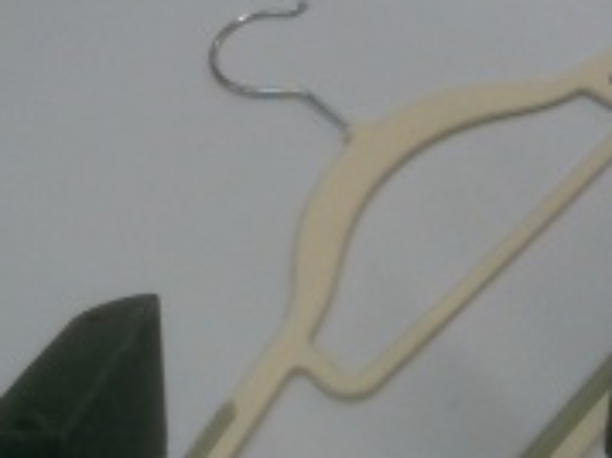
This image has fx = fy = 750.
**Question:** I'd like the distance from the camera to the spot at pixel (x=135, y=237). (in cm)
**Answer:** 26.0

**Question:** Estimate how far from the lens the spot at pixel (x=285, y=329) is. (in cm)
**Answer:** 23.2

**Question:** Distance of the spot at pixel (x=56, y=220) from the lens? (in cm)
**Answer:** 26.7

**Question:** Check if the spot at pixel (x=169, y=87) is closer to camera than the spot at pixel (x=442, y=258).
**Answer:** no

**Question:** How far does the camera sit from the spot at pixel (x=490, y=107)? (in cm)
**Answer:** 27.6

